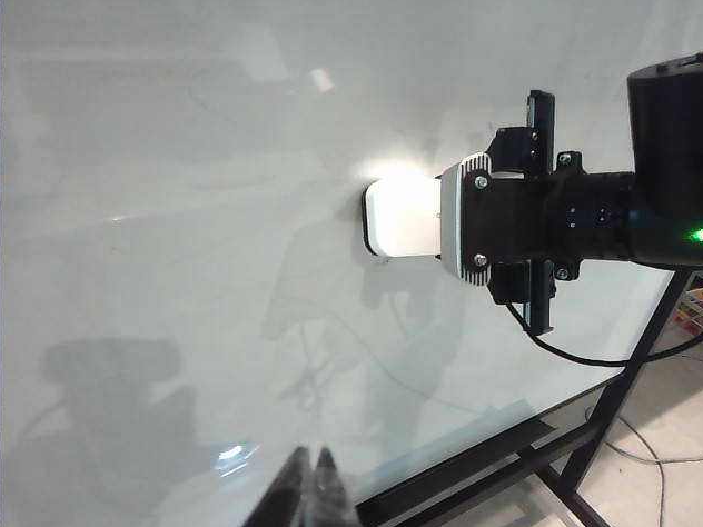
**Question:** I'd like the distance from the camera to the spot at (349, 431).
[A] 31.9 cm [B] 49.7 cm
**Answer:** B

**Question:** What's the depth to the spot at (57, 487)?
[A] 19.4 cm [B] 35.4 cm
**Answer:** B

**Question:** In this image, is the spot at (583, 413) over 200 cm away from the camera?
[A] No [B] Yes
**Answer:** A

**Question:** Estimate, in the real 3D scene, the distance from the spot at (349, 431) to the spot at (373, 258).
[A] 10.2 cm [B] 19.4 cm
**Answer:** B

